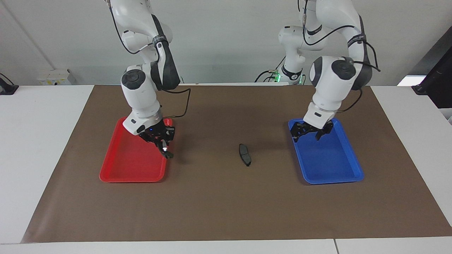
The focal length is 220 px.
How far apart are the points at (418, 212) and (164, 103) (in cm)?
123.3
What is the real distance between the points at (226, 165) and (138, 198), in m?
0.382
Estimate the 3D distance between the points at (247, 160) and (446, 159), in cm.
92.4
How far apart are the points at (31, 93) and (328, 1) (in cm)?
148.0
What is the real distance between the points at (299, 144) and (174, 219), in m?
0.628
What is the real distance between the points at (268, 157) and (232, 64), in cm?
116.1
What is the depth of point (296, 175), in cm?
93.8
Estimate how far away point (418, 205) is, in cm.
87.7
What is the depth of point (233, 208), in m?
0.850
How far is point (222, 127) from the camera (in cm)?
107.5
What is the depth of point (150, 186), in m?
0.895
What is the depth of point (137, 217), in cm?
82.5
